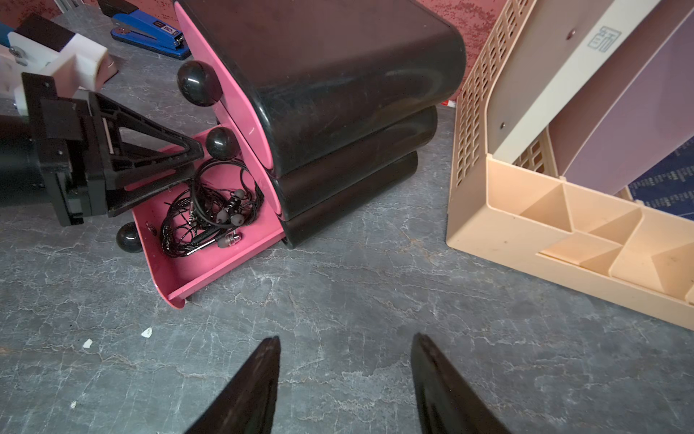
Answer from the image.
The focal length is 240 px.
(1) I want to know how far the point at (498, 385) is from the camera. I need it in centimetres.
Solution: 24
(2) Who's closer to the camera, the point at (240, 199) or the point at (400, 338)?
Solution: point at (400, 338)
(3) depth of the point at (484, 143)
I need it in centimetres.
Solution: 29
(4) Compute the depth of the point at (361, 290) in camera coordinates. I need it in centimetres.
Solution: 28
(5) Verify: the point at (433, 353) has smaller depth from the camera than the point at (78, 56). True or false?
Solution: true
(6) Could you tell me how far apart the point at (240, 199) and the point at (498, 385) really are, in centimetres?
Solution: 33
(7) Can you estimate how far the point at (400, 338) is from the point at (433, 353), in centimetres?
Solution: 19
